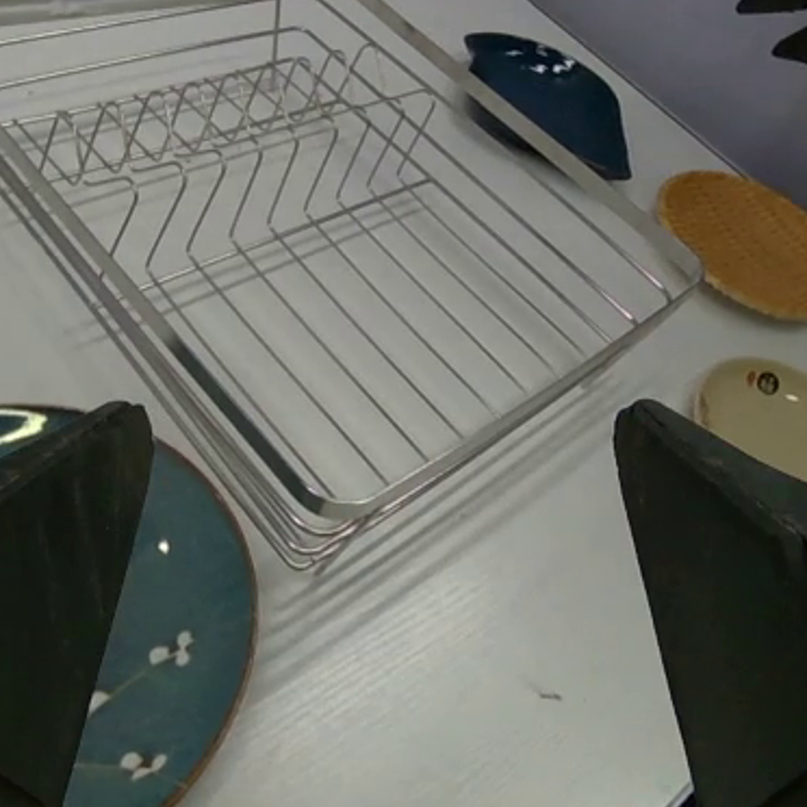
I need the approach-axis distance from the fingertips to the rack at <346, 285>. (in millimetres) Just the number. 298
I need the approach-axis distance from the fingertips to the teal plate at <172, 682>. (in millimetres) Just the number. 27
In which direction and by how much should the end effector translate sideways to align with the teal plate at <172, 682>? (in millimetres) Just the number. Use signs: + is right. -99
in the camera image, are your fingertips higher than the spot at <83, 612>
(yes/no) yes
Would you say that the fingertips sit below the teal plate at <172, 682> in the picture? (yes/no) no
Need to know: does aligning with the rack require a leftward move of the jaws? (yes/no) yes
